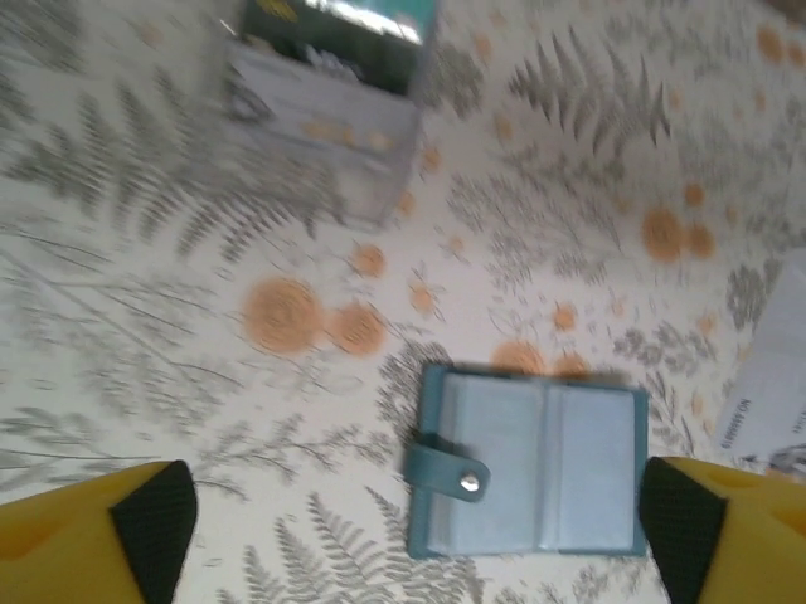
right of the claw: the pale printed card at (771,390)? Yes
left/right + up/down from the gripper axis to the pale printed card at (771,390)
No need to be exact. Right 12 inches, then down 7 inches
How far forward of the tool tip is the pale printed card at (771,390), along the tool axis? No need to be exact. 10 inches
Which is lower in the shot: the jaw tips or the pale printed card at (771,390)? The jaw tips
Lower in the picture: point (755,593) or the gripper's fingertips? Point (755,593)
